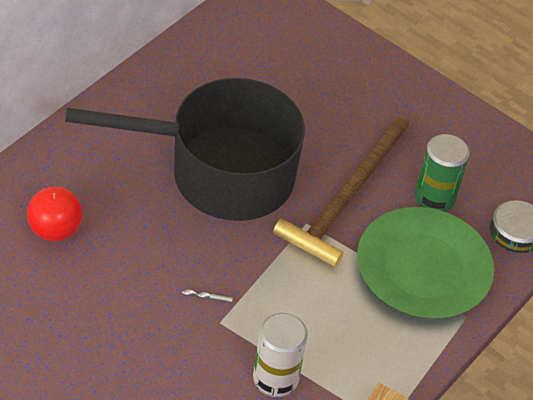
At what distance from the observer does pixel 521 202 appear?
231.2 cm

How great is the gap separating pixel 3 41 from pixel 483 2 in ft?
5.862

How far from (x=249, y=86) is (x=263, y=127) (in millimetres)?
89

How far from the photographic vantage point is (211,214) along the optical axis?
7.481ft

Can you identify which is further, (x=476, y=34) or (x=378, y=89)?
(x=476, y=34)

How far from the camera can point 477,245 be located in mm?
2275

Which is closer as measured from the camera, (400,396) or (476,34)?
(400,396)

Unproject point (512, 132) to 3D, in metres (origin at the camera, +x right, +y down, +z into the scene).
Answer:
(0.411, -0.112, 2.452)

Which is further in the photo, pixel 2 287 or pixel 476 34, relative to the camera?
pixel 476 34

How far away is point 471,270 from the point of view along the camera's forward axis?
7.382 ft

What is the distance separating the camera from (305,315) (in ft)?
7.151

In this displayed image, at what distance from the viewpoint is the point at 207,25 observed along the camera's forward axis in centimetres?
254.8

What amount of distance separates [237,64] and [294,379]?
65.4 centimetres

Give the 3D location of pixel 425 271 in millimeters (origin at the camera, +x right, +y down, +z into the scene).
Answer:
(243, 109, 2247)

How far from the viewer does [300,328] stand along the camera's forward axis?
201.6 centimetres

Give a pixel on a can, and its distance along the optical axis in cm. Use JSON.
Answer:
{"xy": [441, 172], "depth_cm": 224.8}

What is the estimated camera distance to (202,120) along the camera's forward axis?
2359 mm

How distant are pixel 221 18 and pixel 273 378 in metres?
0.771
